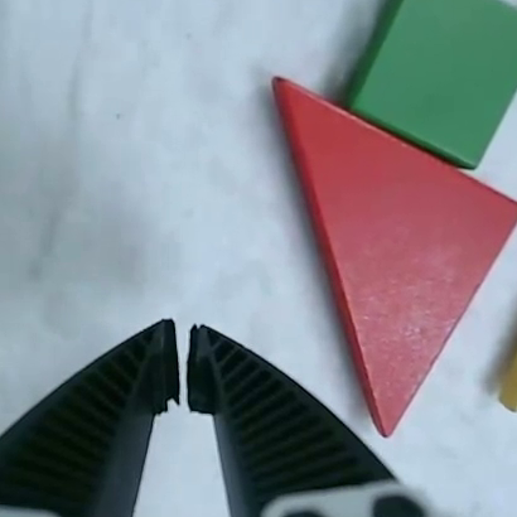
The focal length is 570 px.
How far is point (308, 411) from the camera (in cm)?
9.9
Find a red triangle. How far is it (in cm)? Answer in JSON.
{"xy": [412, 233], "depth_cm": 13.8}
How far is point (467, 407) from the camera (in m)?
0.16
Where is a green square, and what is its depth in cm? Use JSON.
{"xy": [449, 54], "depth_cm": 12.9}
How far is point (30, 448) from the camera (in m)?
0.09
